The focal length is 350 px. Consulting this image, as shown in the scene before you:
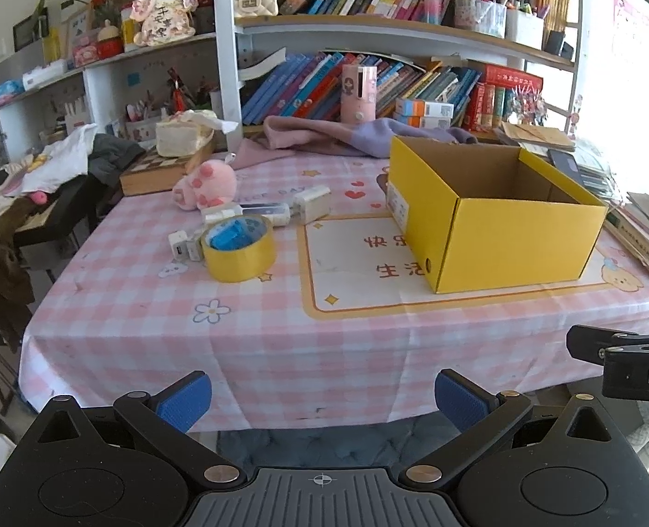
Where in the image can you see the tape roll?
(239, 248)

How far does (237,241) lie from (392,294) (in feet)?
0.635

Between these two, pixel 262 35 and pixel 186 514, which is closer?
pixel 186 514

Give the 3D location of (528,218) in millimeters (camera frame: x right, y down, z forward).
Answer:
(212, -51, 314)

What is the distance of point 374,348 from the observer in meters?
0.335

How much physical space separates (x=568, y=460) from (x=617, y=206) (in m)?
0.738

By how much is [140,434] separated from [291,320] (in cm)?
26.8

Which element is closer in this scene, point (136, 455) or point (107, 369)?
point (136, 455)

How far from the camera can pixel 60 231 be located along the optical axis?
53.8 cm

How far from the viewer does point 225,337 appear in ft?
1.048

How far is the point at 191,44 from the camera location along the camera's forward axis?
84.5 cm

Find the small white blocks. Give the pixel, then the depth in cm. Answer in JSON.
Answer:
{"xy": [183, 246], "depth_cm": 41.6}

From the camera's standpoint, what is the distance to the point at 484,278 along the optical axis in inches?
14.14

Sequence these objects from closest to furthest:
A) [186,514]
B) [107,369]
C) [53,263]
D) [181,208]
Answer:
[186,514], [107,369], [181,208], [53,263]

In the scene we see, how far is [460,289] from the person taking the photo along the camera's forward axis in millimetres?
365

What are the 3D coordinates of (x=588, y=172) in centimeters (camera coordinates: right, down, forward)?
(61.9, -23.0, 61.9)

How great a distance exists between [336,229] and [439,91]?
601 mm

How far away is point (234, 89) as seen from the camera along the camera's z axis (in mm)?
704

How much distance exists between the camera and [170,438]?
2.68 inches
